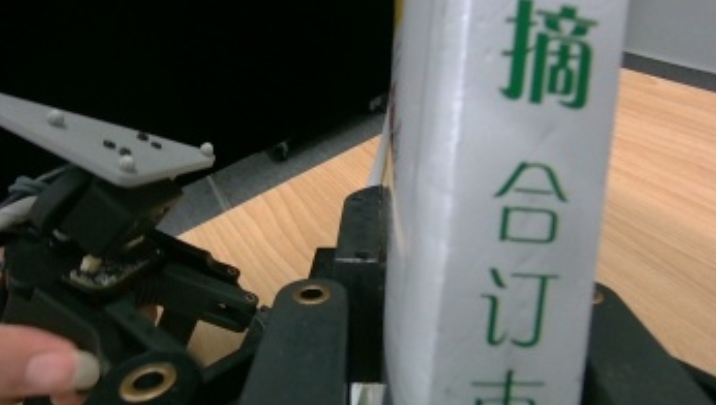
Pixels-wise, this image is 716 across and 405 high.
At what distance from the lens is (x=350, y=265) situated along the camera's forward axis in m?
0.082

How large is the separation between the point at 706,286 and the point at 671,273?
0.055ft

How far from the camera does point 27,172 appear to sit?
109.6 centimetres

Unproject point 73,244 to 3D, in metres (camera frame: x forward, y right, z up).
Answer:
(0.193, -0.118, -0.018)

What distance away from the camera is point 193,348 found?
0.938ft

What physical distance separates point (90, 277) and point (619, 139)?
358 mm

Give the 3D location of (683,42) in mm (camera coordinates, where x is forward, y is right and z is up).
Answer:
(1291, 990, 487)

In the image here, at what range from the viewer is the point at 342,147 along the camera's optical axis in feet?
5.067

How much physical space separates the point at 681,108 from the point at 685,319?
0.215m

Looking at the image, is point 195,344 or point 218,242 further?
point 218,242

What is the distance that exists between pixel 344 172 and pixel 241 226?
0.098 meters

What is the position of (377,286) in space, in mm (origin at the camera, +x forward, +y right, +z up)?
(82, 4, -15)

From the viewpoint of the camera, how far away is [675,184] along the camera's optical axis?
0.290m

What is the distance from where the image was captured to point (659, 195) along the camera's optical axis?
0.286 meters

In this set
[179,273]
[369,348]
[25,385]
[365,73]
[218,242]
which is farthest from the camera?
[365,73]

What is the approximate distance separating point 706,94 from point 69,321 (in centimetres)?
46.2

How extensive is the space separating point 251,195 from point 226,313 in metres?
1.261

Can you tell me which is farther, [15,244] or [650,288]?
[650,288]

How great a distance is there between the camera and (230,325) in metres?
0.230

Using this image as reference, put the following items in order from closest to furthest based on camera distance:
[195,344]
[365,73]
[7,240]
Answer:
[7,240], [195,344], [365,73]

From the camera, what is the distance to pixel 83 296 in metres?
0.184

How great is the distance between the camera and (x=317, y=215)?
35.9cm

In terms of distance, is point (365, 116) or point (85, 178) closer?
point (85, 178)
